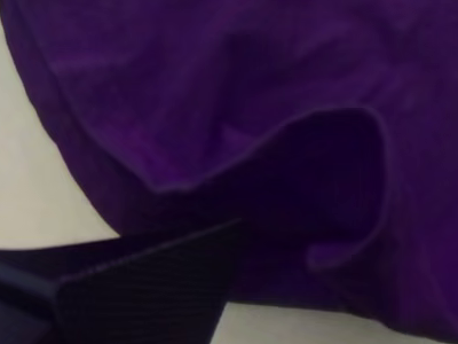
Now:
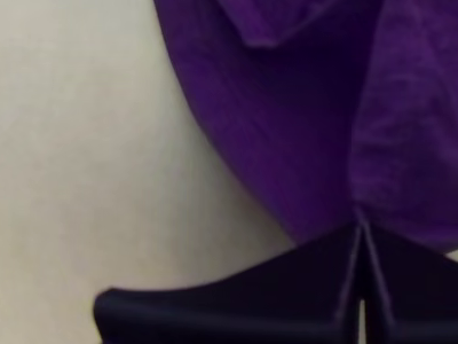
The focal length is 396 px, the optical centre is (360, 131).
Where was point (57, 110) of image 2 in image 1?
hidden
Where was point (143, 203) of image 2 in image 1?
out of view
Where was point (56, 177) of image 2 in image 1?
out of view
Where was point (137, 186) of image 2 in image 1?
out of view
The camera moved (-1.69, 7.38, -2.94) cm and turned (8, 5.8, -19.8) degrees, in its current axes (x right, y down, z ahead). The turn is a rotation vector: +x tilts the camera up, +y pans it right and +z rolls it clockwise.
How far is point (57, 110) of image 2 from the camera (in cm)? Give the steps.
Match in image 1: hidden, so can't triangulate
Depth ≈ 13.9 cm
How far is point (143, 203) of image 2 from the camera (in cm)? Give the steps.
Match in image 1: out of view, so can't triangulate
Depth ≈ 15.1 cm
